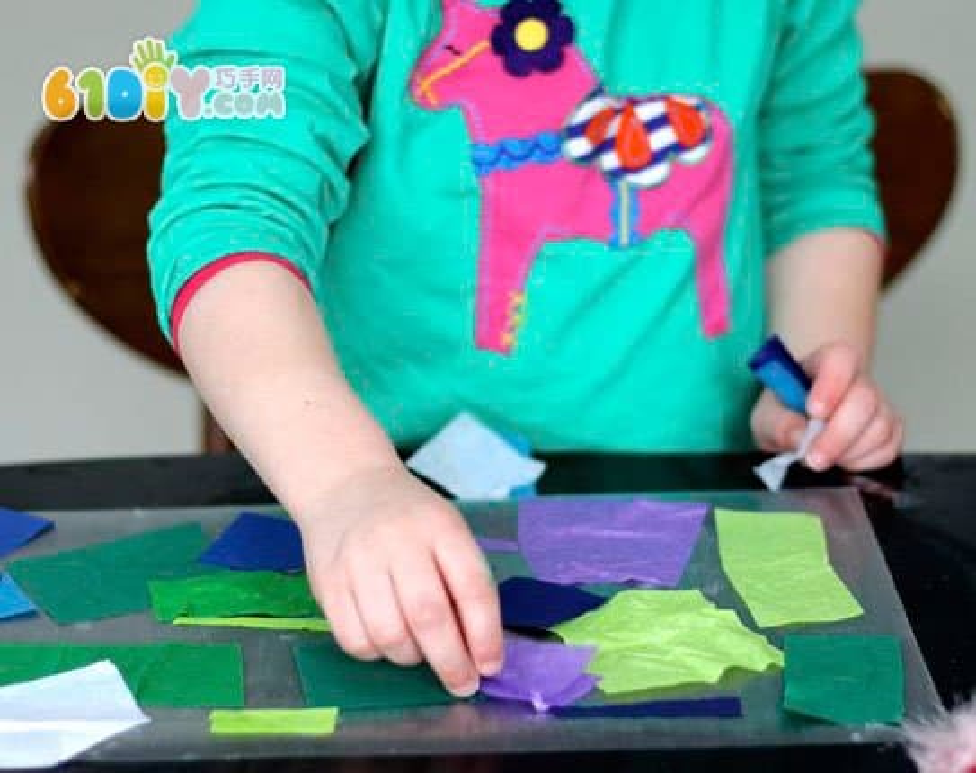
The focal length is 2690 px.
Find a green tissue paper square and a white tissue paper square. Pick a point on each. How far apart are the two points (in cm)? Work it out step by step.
Green tissue paper square: at (110, 574), depth: about 95.0 cm
White tissue paper square: at (473, 462), depth: about 106.2 cm
Gap in the image plane: about 13.3 cm
Depth gap = 106.2 - 95.0 = 11.2 cm
Distance = sqrt(gap in the image plane^2 + depth gap^2) = sqrt(13.3^2 + 11.2^2) = 17.4 cm
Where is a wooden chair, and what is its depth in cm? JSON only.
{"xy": [128, 164], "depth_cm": 144.4}
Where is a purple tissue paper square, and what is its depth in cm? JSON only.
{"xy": [610, 540], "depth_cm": 97.7}
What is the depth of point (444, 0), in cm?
106.1
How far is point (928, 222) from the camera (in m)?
1.550
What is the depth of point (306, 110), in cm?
99.9
